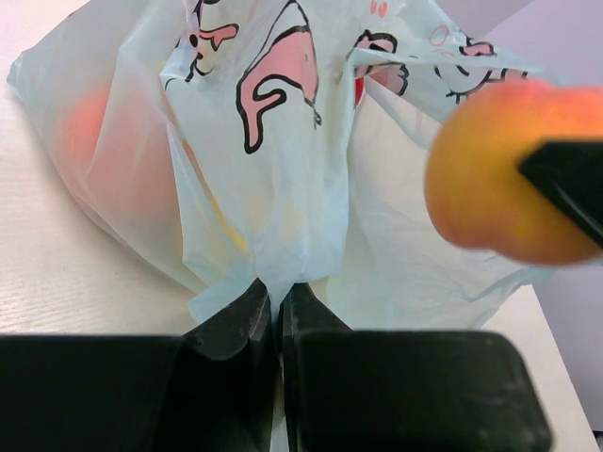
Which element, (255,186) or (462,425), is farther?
(255,186)

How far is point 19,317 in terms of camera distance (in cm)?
19.5

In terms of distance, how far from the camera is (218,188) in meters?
0.152

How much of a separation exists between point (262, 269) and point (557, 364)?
0.662m

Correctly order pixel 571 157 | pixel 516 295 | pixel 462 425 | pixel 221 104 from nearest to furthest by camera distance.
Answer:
1. pixel 462 425
2. pixel 571 157
3. pixel 221 104
4. pixel 516 295

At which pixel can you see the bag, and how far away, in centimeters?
[283, 141], 13.3 centimeters

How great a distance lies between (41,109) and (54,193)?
59 millimetres

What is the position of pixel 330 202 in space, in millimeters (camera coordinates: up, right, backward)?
(11, 13, -146)

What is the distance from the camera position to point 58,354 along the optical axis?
33 mm

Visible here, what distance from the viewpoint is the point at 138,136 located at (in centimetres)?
21.4

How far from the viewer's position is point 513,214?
5.18 inches

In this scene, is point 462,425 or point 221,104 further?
point 221,104

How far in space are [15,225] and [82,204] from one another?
0.038 metres

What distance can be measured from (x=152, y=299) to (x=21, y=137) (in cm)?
13.0

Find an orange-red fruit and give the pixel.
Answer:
[99,131]

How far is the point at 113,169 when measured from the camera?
231 mm

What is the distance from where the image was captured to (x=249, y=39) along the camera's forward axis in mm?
152

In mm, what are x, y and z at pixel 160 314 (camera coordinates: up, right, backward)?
(-54, -90, -241)

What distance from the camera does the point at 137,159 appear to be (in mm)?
223
